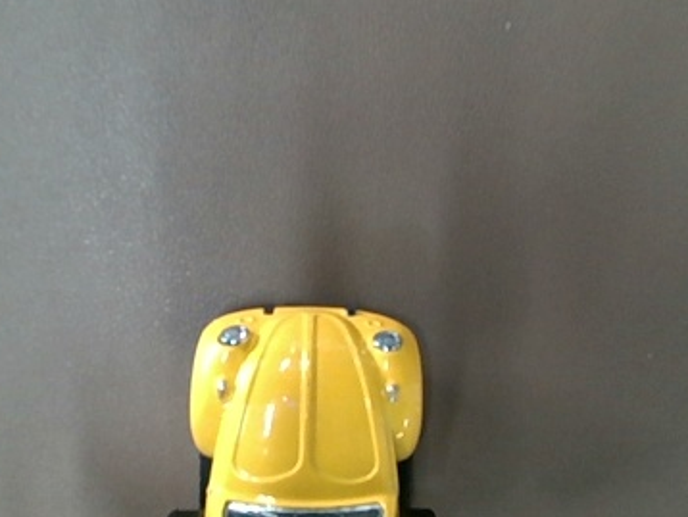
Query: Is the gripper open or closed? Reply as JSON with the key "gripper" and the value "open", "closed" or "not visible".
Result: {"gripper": "not visible"}
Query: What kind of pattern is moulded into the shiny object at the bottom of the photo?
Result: It has a raised ridge running down the middle, with a curved outline on each side of it.
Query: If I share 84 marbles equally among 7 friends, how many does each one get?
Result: Each friend gets 12 marbles.
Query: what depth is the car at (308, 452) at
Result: about 5.5 inches
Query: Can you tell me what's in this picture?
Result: The front of a glossy yellow toy car is seen from above on a plain grey-brown surface, with the rest of it cut off by the bottom edge.
